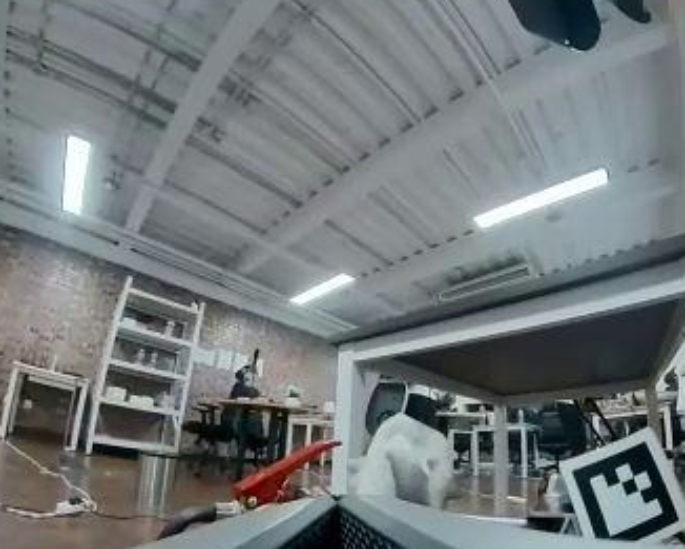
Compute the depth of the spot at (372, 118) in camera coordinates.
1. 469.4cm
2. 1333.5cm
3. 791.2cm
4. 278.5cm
4
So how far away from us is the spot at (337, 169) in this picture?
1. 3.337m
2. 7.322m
1
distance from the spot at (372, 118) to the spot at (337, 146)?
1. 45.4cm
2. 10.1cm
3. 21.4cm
1
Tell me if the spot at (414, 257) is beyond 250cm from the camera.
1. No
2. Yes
2
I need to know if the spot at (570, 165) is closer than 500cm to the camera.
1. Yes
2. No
1
